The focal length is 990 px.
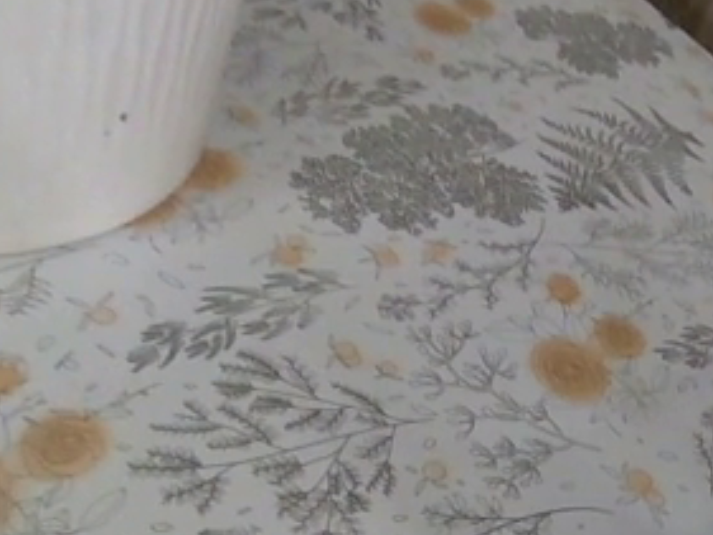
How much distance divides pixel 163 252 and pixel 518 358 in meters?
0.17

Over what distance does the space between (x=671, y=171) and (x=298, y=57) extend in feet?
0.79

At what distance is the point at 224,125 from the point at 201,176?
4.4 cm

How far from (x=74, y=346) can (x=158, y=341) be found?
3.1cm

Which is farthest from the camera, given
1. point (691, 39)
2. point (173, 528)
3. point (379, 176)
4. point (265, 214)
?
point (691, 39)

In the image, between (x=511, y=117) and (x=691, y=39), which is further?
(x=691, y=39)

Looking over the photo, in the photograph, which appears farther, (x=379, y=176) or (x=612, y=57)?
(x=612, y=57)

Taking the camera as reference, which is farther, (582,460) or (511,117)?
(511,117)

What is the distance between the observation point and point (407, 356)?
0.45m

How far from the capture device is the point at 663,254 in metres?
0.54

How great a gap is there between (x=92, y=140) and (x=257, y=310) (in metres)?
0.10

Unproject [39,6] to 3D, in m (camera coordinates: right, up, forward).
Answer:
(-0.102, 0.086, 0.351)

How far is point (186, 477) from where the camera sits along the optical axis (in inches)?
14.88

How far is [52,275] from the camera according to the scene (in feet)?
1.43

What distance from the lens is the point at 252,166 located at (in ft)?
1.69

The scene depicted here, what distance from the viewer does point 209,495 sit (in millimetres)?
374

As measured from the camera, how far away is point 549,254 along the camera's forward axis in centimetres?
51.8

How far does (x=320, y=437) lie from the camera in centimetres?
40.4

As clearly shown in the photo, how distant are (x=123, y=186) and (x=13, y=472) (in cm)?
13.1

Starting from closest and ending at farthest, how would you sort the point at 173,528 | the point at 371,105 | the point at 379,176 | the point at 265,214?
the point at 173,528
the point at 265,214
the point at 379,176
the point at 371,105

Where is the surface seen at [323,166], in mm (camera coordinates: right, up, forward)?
(-15, 53, 529)

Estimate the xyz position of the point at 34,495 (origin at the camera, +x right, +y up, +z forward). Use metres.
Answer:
(-0.109, -0.079, 0.361)

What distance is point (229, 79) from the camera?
56.6 cm
